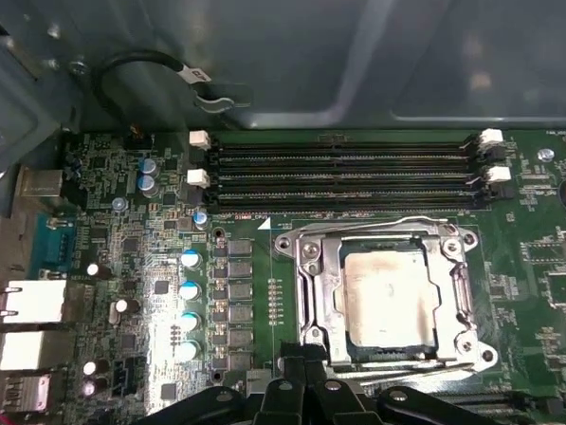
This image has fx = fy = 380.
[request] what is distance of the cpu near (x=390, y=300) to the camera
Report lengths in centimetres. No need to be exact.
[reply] 17 cm.
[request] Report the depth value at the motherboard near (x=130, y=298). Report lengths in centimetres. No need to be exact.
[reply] 18 cm.
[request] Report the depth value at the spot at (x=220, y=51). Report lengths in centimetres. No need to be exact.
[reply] 15 cm.
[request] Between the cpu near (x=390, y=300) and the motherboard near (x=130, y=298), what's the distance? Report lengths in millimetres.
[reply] 122 mm.
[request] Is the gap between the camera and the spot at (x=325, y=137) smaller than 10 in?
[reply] Yes.
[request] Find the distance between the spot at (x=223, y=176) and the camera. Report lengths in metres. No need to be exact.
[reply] 0.19 m.
